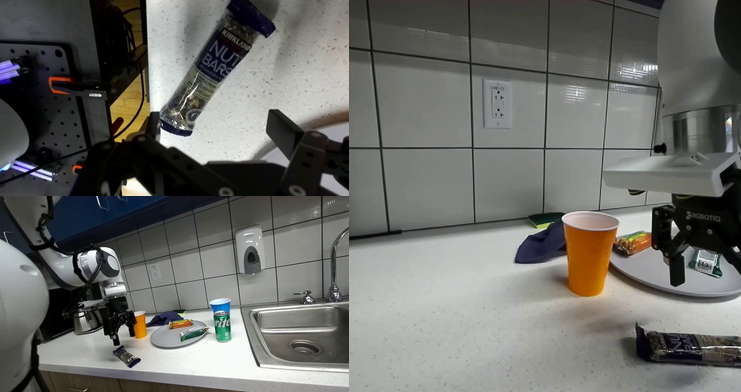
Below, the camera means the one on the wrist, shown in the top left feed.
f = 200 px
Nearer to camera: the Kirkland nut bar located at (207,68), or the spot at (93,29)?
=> the Kirkland nut bar located at (207,68)
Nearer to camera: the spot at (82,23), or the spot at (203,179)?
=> the spot at (203,179)
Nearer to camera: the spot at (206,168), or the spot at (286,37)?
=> the spot at (206,168)
